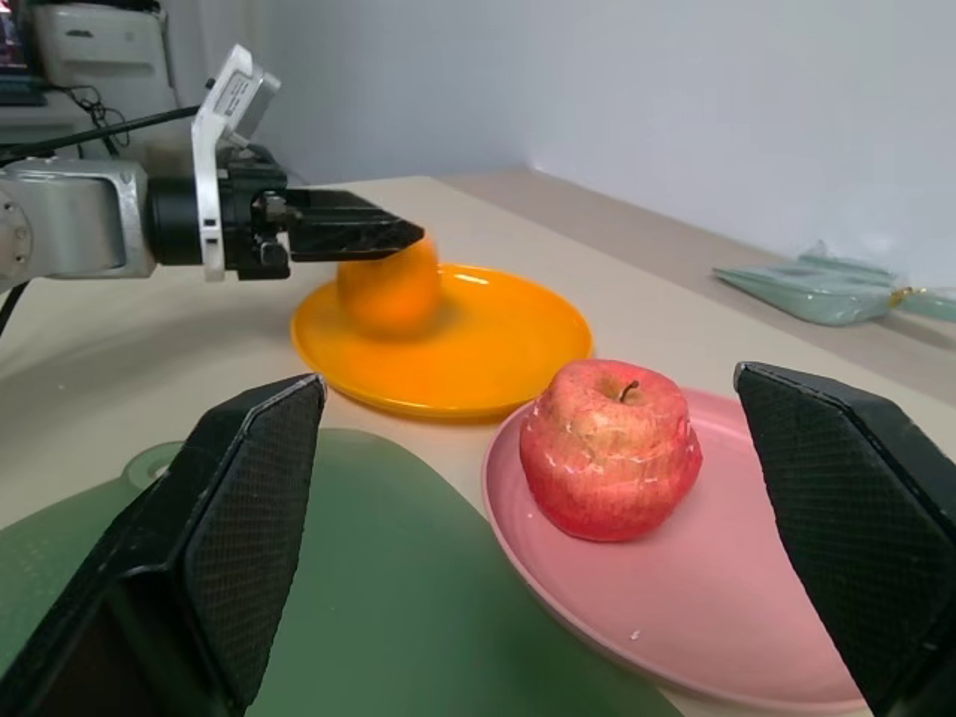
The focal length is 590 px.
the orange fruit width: 7.1 centimeters
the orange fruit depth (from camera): 38.1 centimeters
